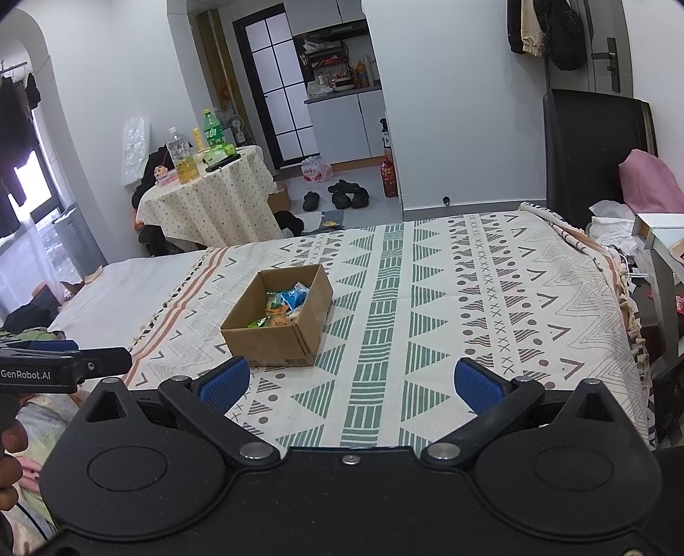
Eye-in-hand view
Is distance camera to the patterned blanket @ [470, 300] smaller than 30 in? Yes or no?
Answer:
Yes
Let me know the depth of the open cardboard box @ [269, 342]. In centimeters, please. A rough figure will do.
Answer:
51 cm
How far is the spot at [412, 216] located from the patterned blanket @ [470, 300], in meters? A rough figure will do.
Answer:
1.36 m
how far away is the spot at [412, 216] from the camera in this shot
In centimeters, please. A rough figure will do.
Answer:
188 cm
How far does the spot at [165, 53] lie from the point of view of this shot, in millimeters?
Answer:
1338 mm
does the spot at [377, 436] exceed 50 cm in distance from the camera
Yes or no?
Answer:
No
